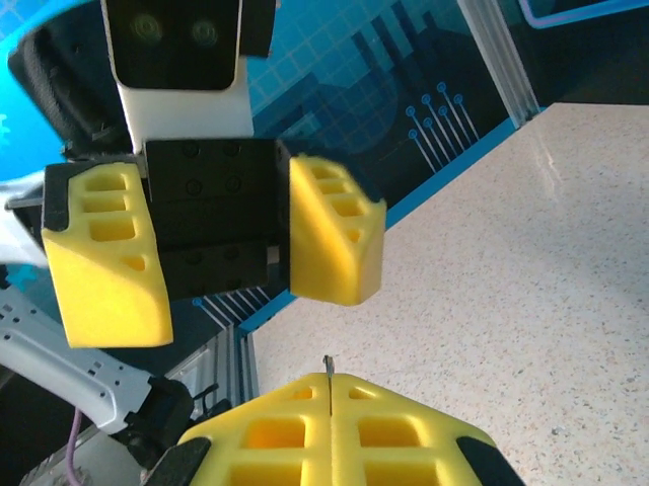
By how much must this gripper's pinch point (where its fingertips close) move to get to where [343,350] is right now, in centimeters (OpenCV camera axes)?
(2.3, 11.0, 46.1)

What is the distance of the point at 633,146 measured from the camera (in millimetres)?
514

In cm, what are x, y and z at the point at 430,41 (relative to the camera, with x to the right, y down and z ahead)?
(19.0, -37.4, 71.5)

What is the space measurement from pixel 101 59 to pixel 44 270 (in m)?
0.598

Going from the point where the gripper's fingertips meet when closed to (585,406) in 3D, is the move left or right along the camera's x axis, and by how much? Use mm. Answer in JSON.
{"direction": "right", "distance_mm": 212}

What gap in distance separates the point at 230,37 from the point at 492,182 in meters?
0.589

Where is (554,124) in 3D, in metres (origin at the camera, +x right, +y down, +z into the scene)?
(0.387, -0.209, 0.667)

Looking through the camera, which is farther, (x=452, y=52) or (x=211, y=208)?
(x=452, y=52)

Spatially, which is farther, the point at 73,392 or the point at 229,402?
the point at 229,402

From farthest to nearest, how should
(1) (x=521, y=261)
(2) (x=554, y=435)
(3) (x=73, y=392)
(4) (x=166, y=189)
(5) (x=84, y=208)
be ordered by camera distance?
(1) (x=521, y=261) → (3) (x=73, y=392) → (2) (x=554, y=435) → (4) (x=166, y=189) → (5) (x=84, y=208)

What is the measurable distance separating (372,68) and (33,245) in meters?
0.618

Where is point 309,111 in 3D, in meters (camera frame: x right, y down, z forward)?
(-0.029, -0.243, 0.712)

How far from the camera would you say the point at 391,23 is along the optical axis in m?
0.691

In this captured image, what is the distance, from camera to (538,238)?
1.619 ft

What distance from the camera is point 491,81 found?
76.5 centimetres

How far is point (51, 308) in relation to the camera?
25.65 inches

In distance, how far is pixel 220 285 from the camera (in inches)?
6.92

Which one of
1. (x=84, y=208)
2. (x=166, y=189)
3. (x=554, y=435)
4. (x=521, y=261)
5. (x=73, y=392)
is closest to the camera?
(x=84, y=208)

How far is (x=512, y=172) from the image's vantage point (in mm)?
633

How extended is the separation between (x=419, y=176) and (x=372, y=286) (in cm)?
72.2

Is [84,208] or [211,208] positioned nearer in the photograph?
[84,208]

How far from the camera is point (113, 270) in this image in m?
0.092

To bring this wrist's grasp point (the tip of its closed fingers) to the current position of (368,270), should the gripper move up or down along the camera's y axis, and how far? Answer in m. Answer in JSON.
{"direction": "up", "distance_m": 0.028}

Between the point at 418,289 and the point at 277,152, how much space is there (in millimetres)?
432

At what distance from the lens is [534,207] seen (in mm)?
542

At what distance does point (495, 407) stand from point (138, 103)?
1.236 feet

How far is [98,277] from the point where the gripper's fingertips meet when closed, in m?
0.061
